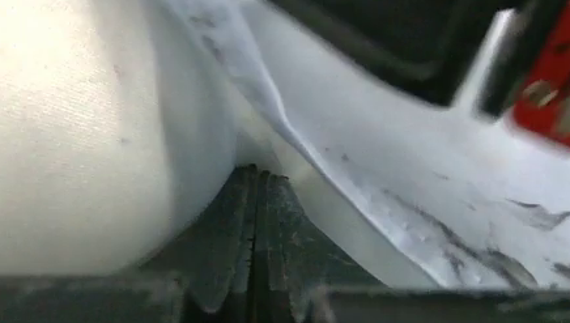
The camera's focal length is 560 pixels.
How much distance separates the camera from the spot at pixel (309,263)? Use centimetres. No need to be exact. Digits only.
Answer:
9
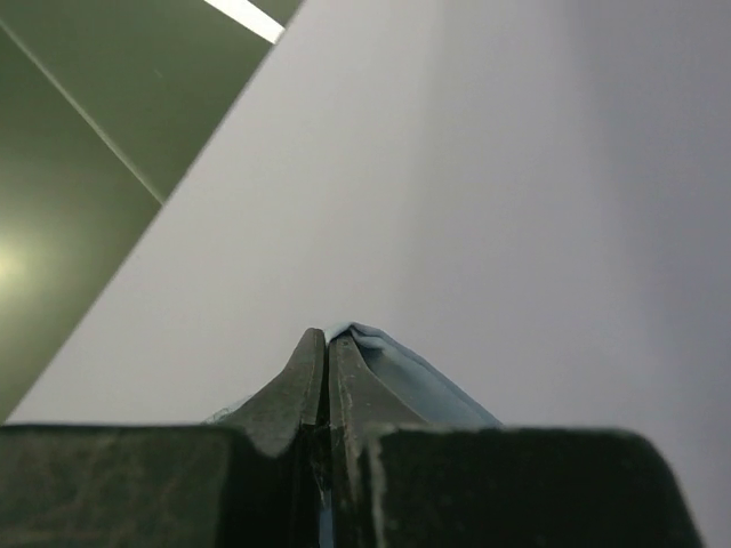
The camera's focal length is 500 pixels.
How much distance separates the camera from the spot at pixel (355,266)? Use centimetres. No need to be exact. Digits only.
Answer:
43
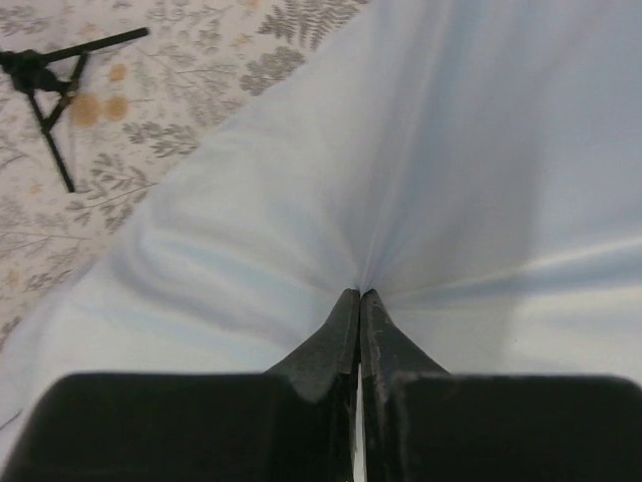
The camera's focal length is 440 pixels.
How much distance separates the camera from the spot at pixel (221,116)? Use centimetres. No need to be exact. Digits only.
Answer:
45
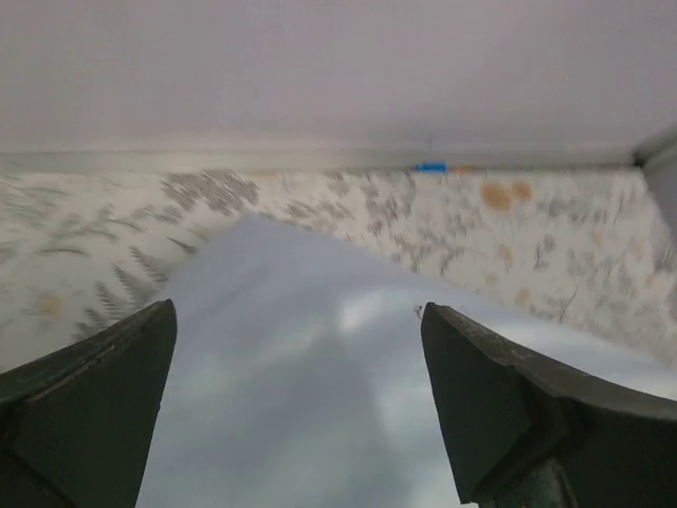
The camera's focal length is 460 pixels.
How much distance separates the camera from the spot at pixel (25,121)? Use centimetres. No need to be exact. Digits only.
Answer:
31
